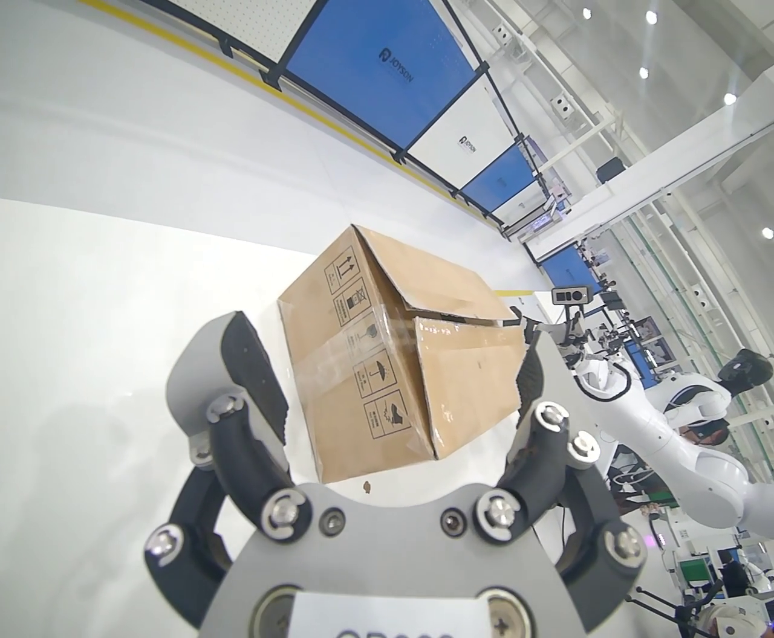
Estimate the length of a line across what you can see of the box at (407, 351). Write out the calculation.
Real size: about 22.2 cm
Opposite edges: (382, 235), (431, 459)
Size in pixels = sqrt((431 - 382)^2 + (459 - 235)^2) = 229 px
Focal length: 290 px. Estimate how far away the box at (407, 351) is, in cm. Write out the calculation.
Distance = focal length * real size / size in pixels = 290 * 22.2 / 229 = 28.1 cm
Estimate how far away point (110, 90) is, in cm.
99.2
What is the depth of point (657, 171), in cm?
460.6
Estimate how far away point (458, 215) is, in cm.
385.4
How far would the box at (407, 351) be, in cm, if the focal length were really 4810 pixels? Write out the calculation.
Distance = focal length * real size / size in pixels = 4810 * 22.2 / 229 = 466.3 cm
